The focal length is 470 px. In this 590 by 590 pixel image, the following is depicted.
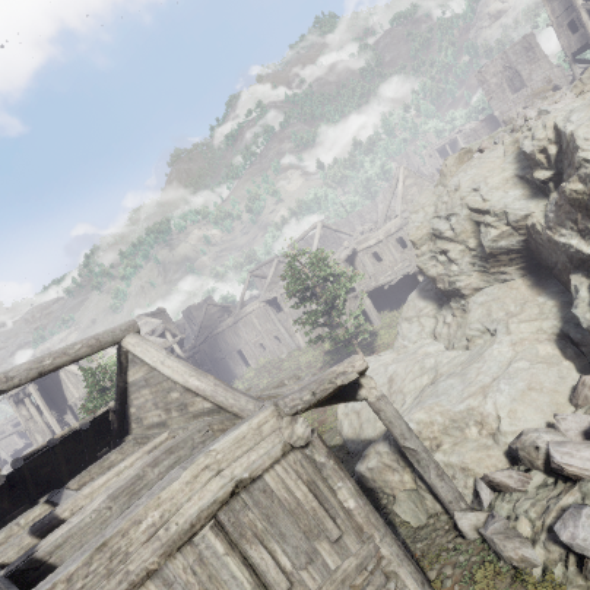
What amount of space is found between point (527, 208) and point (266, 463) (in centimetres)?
991

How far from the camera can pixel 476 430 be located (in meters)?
11.2

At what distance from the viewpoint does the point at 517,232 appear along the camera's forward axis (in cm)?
1322

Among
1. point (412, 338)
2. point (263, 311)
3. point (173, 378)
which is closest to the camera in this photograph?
point (173, 378)

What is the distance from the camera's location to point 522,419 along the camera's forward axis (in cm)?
1058

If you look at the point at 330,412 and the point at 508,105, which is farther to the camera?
the point at 508,105

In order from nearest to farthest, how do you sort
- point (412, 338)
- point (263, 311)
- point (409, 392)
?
point (409, 392) → point (412, 338) → point (263, 311)

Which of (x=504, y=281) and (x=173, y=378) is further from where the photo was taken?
(x=504, y=281)

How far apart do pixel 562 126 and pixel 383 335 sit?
66.1 feet

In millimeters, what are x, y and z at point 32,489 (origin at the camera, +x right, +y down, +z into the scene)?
(-6992, 5235, 12625)

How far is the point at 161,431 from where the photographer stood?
1205 cm

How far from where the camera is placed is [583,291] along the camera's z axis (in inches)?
418

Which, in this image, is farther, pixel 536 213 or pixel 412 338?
pixel 412 338

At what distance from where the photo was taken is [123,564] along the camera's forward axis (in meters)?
6.15

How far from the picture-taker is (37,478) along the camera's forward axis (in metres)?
12.8

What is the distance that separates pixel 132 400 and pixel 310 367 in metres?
22.6

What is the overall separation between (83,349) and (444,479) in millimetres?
8572

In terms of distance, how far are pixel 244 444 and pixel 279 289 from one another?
112 feet

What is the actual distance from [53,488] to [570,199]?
15.6 meters

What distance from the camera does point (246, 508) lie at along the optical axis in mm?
7352

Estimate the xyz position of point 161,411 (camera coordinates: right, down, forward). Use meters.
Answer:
(-3.28, 2.88, 11.58)

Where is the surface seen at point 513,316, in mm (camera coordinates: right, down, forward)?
(6448, 643, 13572)

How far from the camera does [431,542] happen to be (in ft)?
33.4
